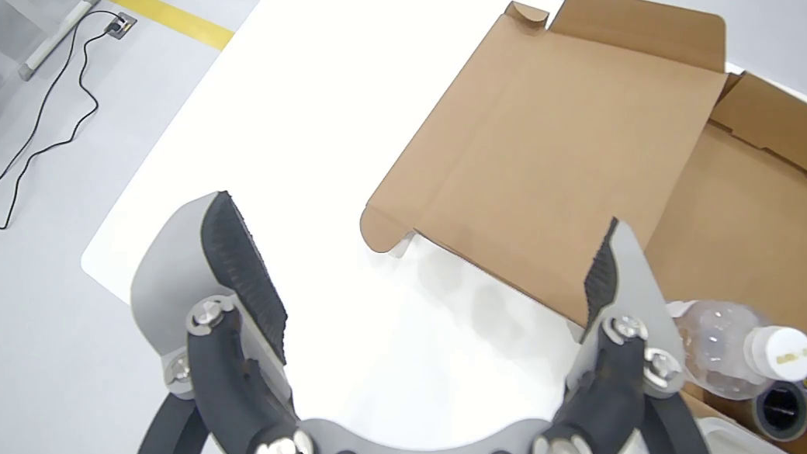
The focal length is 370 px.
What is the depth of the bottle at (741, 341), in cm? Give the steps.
Real size ~ 6.2 cm
Edge pixels: (741, 305), (741, 400)
Size in pixels = 400 - 305 = 95 px
Depth = focal length * real size / size in pixels = 370 * 6.2 / 95 = 24.1 cm
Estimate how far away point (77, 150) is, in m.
1.390
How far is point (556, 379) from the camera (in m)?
0.372
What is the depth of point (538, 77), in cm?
43.8
